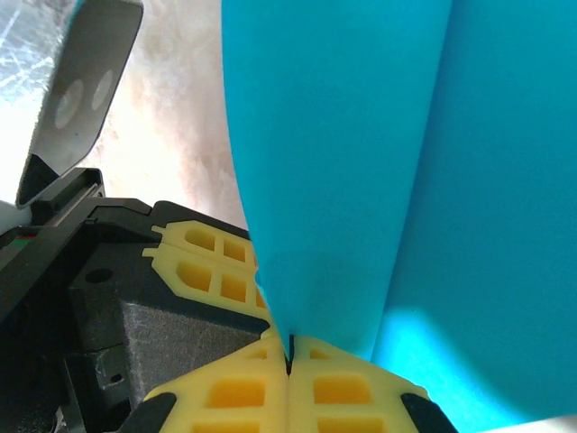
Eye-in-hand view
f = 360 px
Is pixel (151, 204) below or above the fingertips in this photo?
Pixel (151, 204) appears above the fingertips in the photo.
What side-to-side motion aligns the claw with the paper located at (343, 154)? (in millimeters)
Should be 11 mm right.
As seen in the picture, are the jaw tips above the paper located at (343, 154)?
No.
